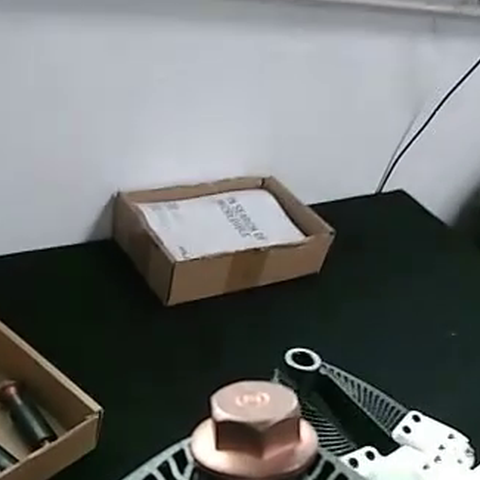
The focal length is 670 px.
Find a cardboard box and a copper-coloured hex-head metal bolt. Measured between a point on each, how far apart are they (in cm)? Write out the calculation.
Cardboard box: at (204, 276), depth ≈ 60.0 cm
Copper-coloured hex-head metal bolt: at (256, 442), depth ≈ 11.3 cm
Gap in the image plane ≈ 10.9 cm
Depth gap = 60.0 − 11.3 = 48.7 cm
Total distance = √(gap in the image plane² + depth gap²) = √(10.9² + 48.7²) = 49.9 cm
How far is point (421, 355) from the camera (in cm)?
65.5
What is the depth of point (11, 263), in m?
0.569
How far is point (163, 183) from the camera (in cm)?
64.3
